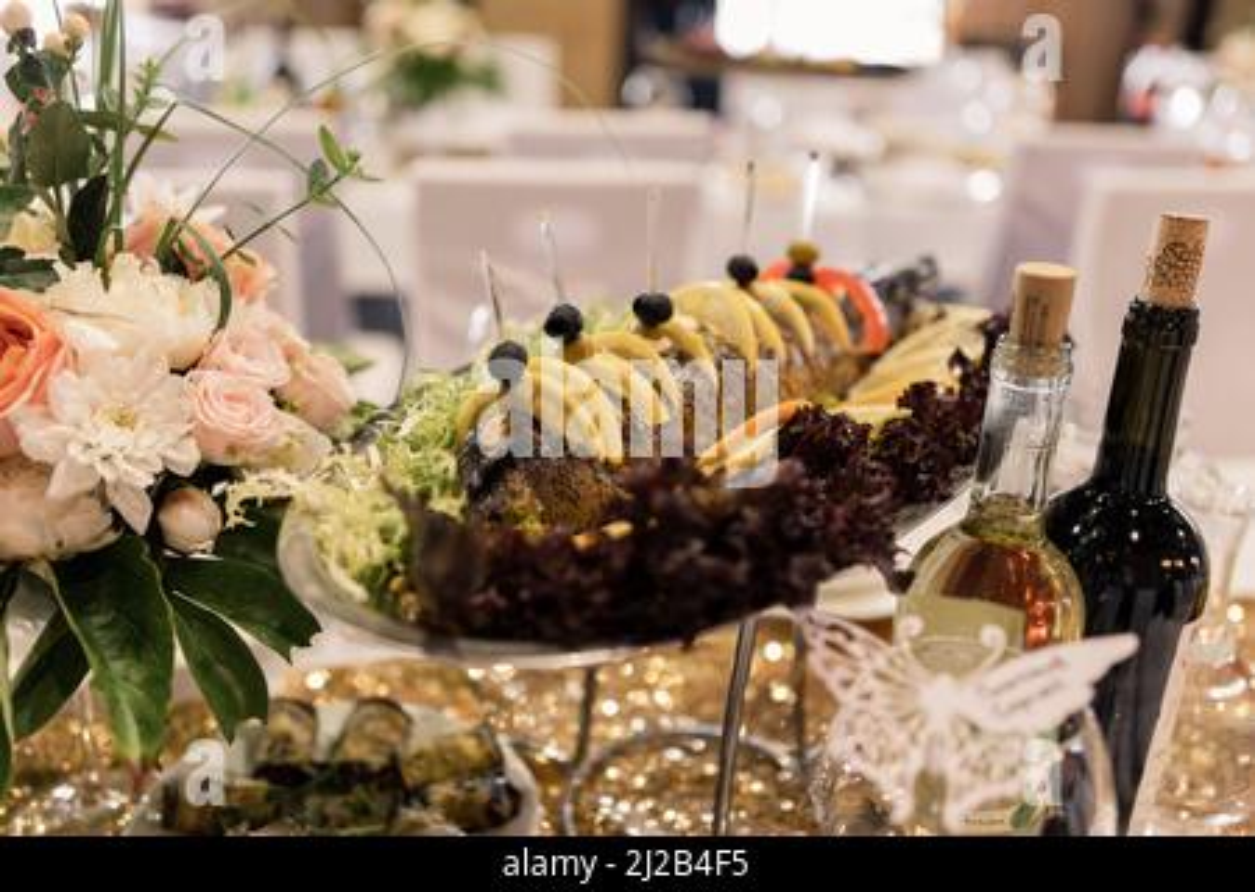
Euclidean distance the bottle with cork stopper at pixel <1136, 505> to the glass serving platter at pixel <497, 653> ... 384mm
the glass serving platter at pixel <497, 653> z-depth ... 1020mm
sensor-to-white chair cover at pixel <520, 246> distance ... 2847mm
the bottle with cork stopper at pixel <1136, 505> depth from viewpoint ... 1157mm
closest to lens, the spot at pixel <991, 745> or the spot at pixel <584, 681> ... The spot at pixel <991, 745>
